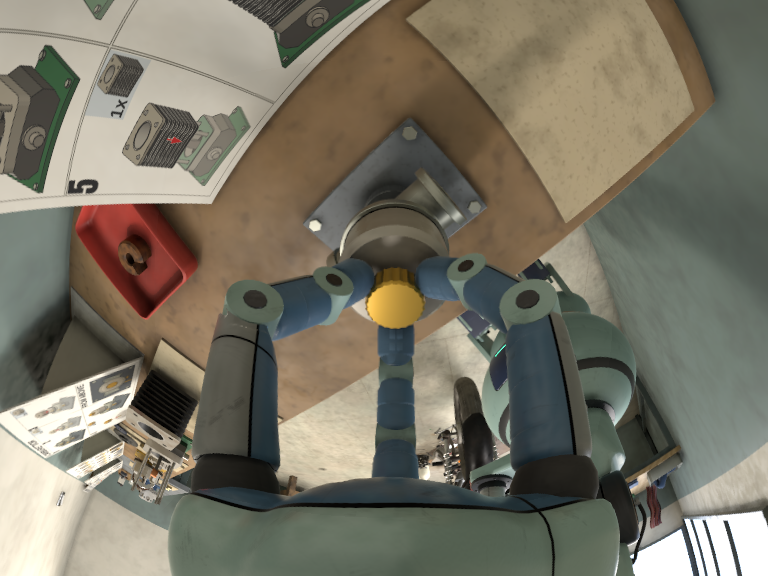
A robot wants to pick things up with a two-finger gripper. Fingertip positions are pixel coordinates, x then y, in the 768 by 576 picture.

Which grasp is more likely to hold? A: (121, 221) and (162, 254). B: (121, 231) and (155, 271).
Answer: B

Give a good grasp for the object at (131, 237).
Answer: [[124, 229], [152, 275]]

